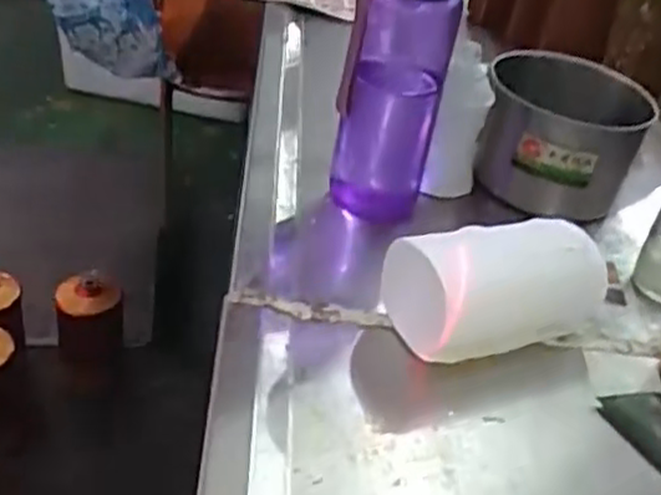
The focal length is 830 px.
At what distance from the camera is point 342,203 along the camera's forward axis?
0.645 metres

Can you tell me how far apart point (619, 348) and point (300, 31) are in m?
0.607

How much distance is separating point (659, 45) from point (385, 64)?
354mm

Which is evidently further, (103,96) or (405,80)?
(103,96)

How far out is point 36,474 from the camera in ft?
3.556

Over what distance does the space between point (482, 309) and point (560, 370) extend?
73 mm

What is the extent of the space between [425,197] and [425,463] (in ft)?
0.895

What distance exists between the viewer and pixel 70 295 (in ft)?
3.695

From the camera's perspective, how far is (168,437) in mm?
1120

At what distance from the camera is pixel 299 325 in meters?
0.520

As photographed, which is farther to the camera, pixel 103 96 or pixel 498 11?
pixel 103 96

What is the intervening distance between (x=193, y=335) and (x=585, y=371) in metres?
1.155

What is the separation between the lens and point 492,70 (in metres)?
0.695

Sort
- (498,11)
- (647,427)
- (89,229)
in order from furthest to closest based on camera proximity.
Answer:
1. (89,229)
2. (498,11)
3. (647,427)

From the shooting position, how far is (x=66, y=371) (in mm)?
1381

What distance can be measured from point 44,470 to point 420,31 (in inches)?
31.21

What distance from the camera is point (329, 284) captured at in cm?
66.7

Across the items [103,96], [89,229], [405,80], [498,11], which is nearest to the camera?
[405,80]

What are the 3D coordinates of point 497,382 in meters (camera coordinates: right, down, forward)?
(0.105, 0.085, 0.518)

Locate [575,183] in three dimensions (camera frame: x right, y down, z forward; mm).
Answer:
(195, -51, 651)

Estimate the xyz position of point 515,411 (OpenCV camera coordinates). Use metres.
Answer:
(0.118, 0.104, 0.520)

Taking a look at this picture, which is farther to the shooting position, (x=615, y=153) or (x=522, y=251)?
(x=615, y=153)

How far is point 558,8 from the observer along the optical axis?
0.961 m
